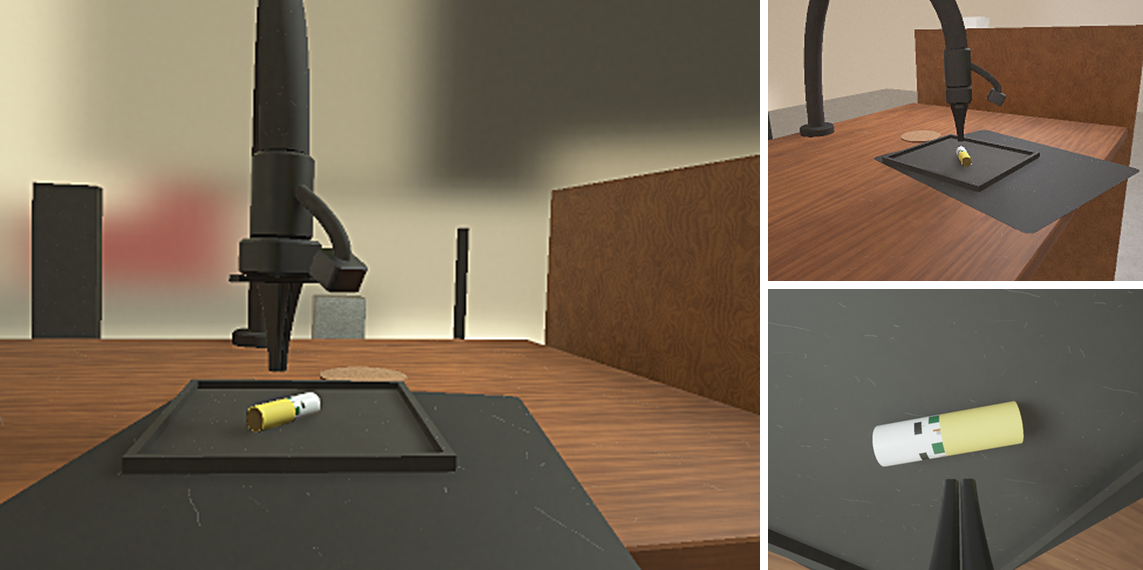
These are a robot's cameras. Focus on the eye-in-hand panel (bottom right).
Between the tray at <939, 368> and point <1101, 560>, the lens is nearest to the tray at <939, 368>.
Between point <799, 549> and the battery at <948, 434>, the lens is nearest to the battery at <948, 434>.
Between point <1045, 366> and point <902, 506>, the lens is nearest to point <1045, 366>.
Between point <1021, 484> and point <1003, 392>, the lens is nearest to point <1003, 392>.
Point <1055, 324> sits 11.4 cm from the camera.
The segment joining point <1101, 560> and the battery at <948, 434> has a length of 17.3 cm.
Measured in 3D, the distance from the tray at <939, 368> to point <1003, 392> is 3.5 cm.
